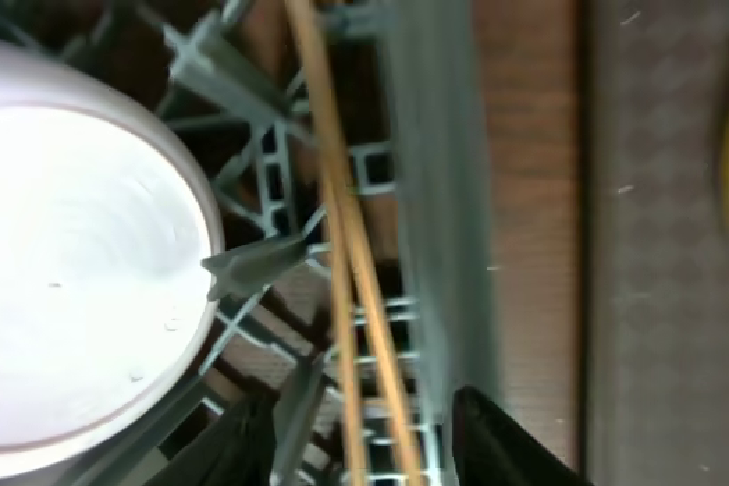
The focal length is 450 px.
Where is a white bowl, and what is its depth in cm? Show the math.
Pixel: (64, 220)
Opposite edges: (65, 67), (65, 458)
Size in pixels = 458 - 67 = 391 px
Physical size: about 9.9 cm
Depth = focal length * physical size / size in pixels = 450 * 9.9 / 391 = 11.4 cm
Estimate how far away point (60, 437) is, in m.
0.116
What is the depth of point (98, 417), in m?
0.123
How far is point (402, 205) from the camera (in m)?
0.180
